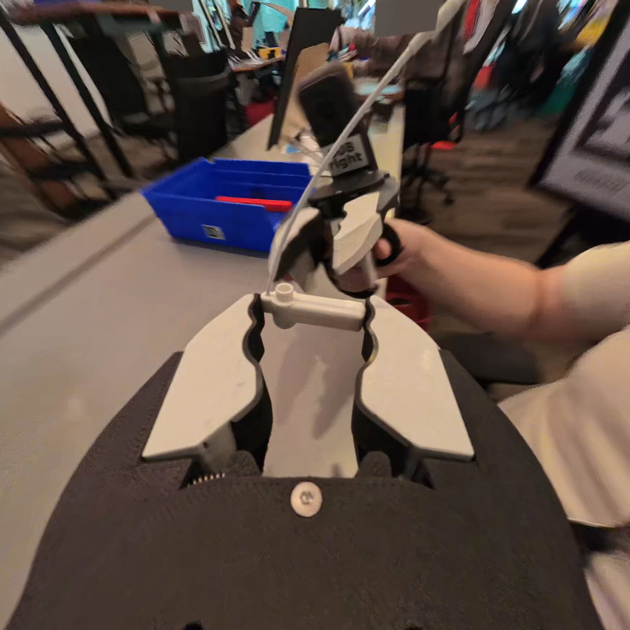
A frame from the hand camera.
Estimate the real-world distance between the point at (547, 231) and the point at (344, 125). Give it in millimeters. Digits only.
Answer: 2172
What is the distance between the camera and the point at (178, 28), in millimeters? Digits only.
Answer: 2217
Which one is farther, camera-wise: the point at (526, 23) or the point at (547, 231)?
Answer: point at (526, 23)
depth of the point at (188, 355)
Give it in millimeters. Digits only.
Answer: 87
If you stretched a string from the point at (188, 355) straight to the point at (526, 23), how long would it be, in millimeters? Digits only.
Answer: 4916
